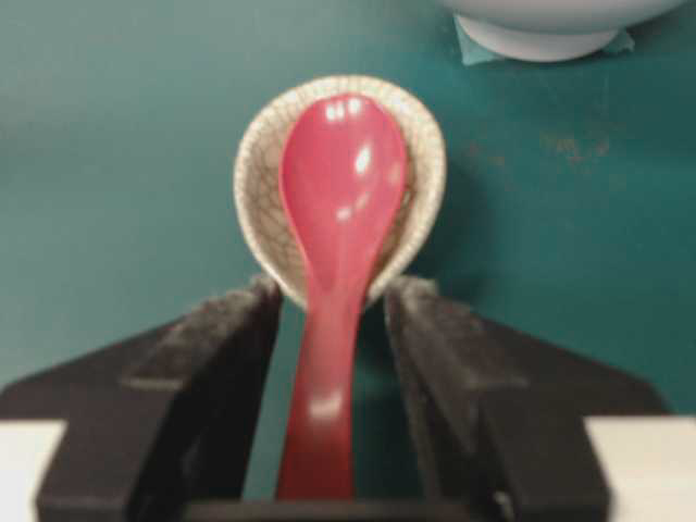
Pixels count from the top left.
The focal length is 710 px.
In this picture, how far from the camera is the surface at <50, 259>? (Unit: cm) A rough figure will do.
Its depth is about 23 cm.
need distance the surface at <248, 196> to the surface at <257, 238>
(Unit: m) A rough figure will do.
Best guess: 0.02 m.
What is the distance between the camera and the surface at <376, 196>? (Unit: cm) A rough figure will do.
21 cm.
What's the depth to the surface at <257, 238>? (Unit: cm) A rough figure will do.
That's 20 cm.
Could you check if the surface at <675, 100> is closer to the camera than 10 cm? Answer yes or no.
No
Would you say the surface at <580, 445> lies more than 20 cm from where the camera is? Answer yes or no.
No
